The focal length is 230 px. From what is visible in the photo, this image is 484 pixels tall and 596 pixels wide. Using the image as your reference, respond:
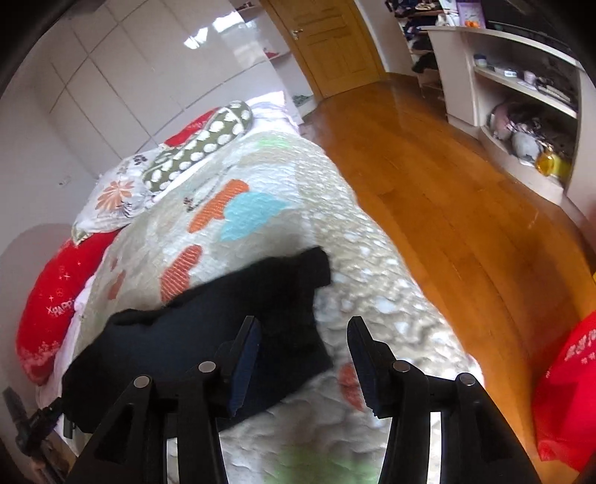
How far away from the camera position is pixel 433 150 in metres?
0.953

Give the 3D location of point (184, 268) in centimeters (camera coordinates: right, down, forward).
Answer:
(-15.5, 0.6, 28.5)

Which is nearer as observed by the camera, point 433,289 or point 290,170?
point 290,170

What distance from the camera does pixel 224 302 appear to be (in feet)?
0.632

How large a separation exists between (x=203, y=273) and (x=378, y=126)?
5.178 feet

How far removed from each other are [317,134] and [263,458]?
1862mm

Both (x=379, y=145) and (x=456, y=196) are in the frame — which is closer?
(x=456, y=196)

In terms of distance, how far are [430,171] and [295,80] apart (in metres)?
2.013

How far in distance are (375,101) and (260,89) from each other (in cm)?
103.4

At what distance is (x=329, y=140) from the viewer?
1.442 metres

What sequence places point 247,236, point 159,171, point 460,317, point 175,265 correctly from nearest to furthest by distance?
point 247,236, point 175,265, point 460,317, point 159,171

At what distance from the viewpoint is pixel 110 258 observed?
562 millimetres

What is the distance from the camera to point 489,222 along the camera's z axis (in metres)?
0.620

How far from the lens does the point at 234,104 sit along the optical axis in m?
0.529

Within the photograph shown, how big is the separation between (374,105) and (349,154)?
0.908 meters

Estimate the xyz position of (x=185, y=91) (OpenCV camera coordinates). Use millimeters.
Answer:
(-990, -1505, 1389)

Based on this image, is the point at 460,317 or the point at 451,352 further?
the point at 460,317

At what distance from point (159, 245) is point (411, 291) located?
0.426 metres

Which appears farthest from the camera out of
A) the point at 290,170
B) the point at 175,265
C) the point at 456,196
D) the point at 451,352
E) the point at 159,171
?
the point at 456,196

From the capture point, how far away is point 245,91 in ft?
5.090

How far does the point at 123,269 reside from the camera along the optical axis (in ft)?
1.458

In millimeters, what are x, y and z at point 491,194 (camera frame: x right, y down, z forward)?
(794, -289, 668)

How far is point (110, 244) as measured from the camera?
70.1 centimetres
